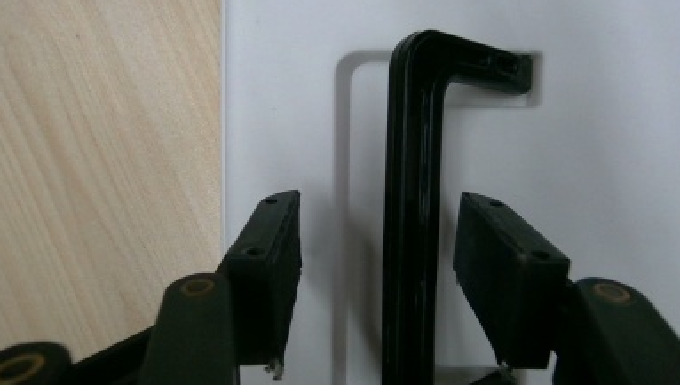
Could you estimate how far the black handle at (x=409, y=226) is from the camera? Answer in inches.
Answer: Approximately 3 in.
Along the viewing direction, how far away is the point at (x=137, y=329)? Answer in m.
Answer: Approximately 0.15 m.
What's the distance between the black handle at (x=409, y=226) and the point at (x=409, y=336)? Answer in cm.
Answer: Approximately 3 cm.
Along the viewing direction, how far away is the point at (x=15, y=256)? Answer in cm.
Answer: Approximately 15 cm.
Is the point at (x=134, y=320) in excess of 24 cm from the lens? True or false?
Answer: False.
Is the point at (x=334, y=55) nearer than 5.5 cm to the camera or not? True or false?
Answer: False.
